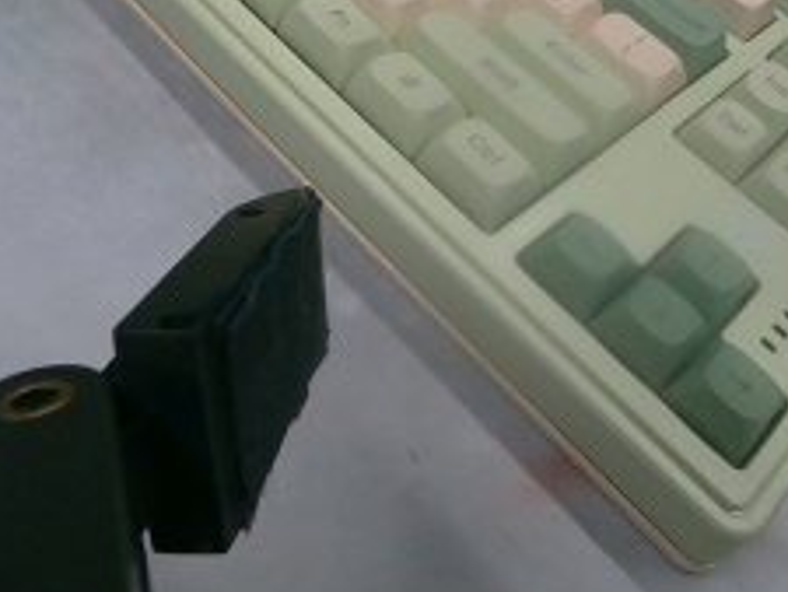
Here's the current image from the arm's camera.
If the keyboard seen at x=569, y=103 slid sideways at a constant speed, which way, left or right, would get it out of the photo later?
=> left
If every pixel's x were replaced by width minus x, which side would the keyboard seen at x=569, y=103 land on, left or right?
=> left
